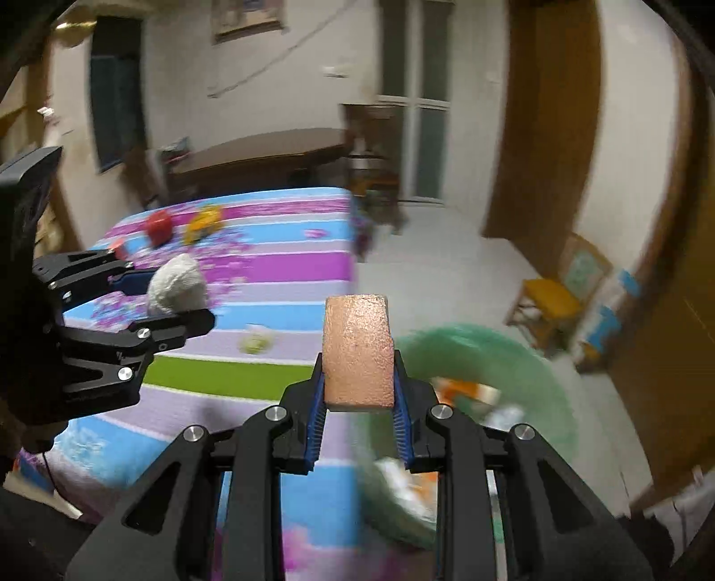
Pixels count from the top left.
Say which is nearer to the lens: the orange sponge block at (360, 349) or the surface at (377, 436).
the orange sponge block at (360, 349)
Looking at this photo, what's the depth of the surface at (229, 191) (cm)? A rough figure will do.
about 115 centimeters
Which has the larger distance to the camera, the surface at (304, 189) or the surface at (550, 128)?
the surface at (550, 128)
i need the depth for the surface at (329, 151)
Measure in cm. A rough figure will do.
about 117 centimeters
